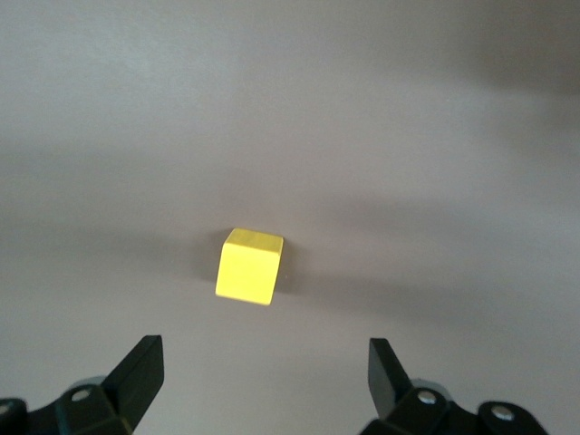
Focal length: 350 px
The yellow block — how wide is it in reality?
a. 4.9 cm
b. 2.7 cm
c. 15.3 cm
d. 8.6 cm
a
